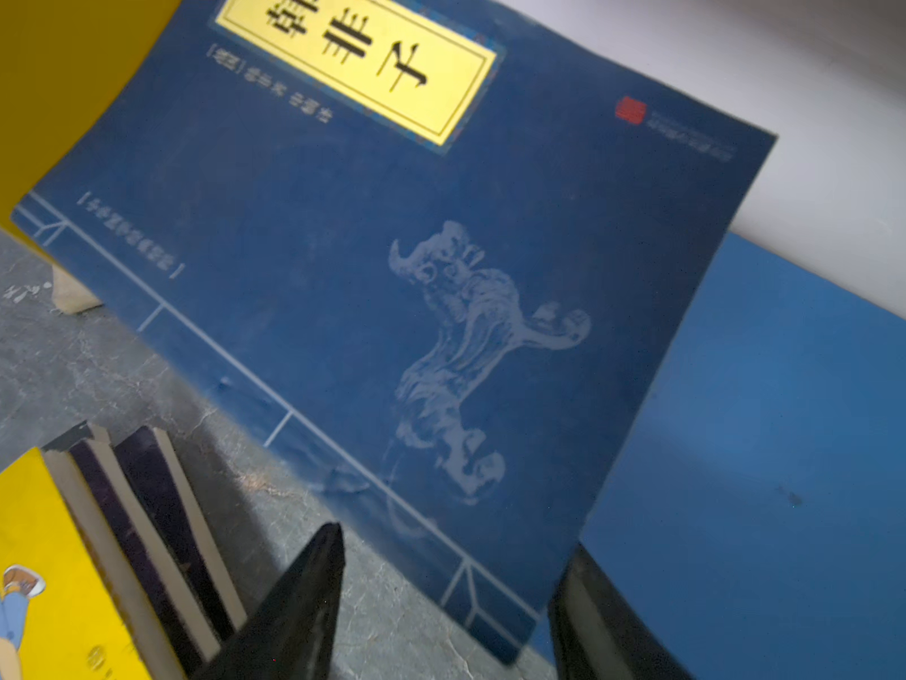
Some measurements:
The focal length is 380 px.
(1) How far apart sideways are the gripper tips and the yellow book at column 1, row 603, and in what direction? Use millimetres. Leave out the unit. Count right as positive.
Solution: -215
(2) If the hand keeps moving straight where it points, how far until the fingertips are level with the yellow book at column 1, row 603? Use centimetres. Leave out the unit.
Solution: 5.2
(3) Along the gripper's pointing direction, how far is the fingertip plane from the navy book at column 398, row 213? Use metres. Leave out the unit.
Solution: 0.042
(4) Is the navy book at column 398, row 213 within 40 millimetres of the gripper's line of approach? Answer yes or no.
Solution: no
